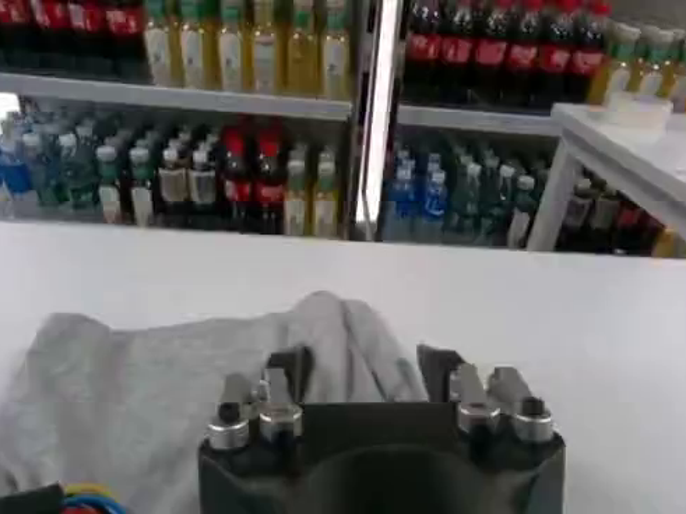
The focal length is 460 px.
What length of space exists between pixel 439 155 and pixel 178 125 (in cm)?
59.8

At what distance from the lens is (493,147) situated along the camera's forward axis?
1076 millimetres

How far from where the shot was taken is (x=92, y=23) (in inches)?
34.88

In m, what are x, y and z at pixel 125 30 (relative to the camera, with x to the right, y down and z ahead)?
(-0.417, -0.433, 0.895)

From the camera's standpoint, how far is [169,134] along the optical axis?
105.1 centimetres

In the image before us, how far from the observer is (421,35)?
35.82 inches

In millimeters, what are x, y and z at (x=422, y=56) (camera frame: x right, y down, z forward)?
(159, -400, 925)

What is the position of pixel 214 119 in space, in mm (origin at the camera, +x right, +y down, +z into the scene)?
(-287, -307, 1044)

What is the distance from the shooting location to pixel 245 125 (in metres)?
1.04

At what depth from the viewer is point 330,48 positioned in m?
0.86

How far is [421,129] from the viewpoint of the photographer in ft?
3.46

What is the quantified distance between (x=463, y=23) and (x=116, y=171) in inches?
30.42

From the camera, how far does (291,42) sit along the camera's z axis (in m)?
0.87

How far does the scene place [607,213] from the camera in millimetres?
1067
